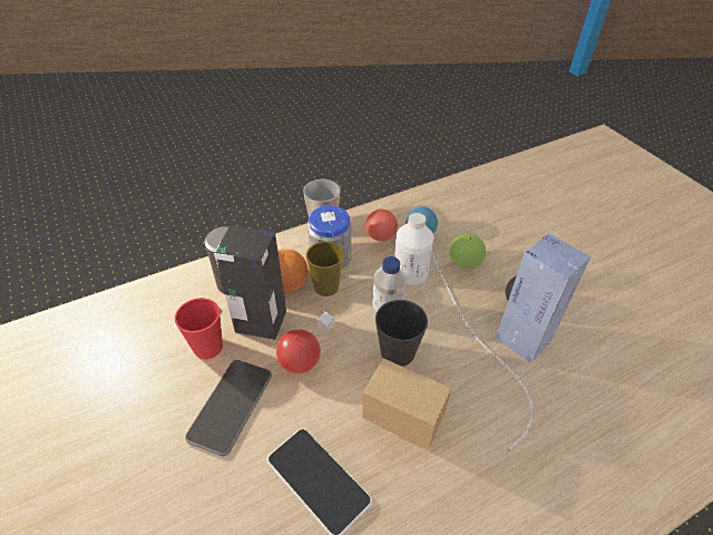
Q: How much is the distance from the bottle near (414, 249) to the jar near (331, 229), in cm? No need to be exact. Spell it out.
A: Sixteen centimetres
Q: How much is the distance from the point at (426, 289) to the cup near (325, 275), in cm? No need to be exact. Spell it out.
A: Twenty centimetres
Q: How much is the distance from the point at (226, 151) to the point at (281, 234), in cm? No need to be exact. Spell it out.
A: One hundred seventy-one centimetres
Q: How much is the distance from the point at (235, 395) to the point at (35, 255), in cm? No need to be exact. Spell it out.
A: One hundred seventy-three centimetres
